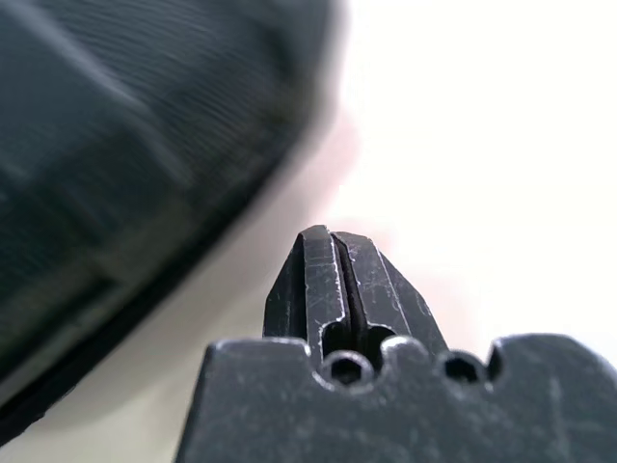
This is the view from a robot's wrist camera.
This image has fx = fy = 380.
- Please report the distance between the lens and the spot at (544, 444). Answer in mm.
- I'd say 43 millimeters.
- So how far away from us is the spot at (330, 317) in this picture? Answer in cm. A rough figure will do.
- It's 6 centimeters away.
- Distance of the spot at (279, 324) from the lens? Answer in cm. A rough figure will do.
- 6 centimeters or so.
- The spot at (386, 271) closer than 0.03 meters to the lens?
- No
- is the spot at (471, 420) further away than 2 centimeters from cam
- Yes
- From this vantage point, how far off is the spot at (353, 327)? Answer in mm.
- 66 millimeters or so.
